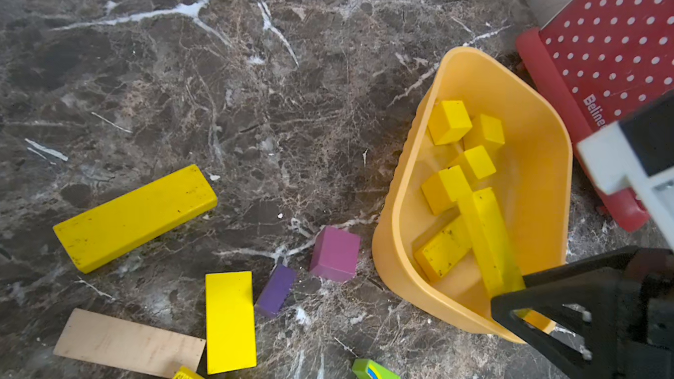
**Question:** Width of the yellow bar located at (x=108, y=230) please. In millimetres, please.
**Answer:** Roughly 32 mm

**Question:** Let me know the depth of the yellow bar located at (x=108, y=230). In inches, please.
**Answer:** Roughly 8.3 in

